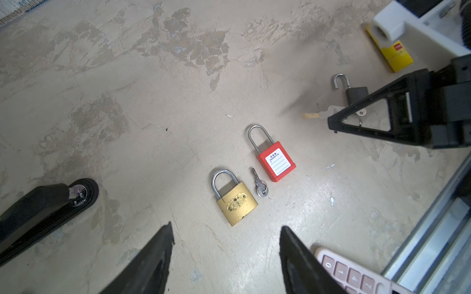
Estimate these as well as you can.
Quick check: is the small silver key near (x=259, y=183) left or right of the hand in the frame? right
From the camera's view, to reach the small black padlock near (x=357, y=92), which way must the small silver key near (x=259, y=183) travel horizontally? right
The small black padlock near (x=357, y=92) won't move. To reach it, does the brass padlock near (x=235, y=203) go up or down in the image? up
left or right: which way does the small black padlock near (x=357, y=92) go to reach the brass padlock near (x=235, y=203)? left
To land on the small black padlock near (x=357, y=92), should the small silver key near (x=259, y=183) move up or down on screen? up
